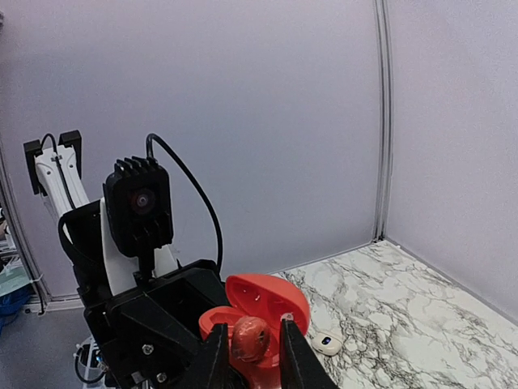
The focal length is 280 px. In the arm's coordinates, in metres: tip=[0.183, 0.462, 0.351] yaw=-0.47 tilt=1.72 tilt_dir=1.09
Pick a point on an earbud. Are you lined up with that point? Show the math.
Earbud: pixel (327, 344)
Spot straight below the gripper: (255, 334)
Gap right in the picture ≈ 0.111 m
Gap up in the picture ≈ 0.264 m (measured in the arm's xy plane; from this camera angle, the point appears below the landing spot)
Picture right, in the arm's axes = (cos(yaw), sin(yaw)) = (cos(-0.47), sin(-0.47)) = (0.892, -0.453)
Picture up, in the arm's axes = (-sin(yaw), cos(yaw)) = (0.453, 0.892)
Move = gap right · picture right + gap up · picture up = 0.111 · (0.892, -0.453) + 0.264 · (0.453, 0.892) = (0.219, 0.185) m
Target = tip + move = (0.183, 0.462) + (0.219, 0.185) = (0.402, 0.647) m
Distance to move = √(0.219² + 0.185²) = 0.287 m
Lined up (within 0.02 m)? 0.287 ≥ 0.02, so no
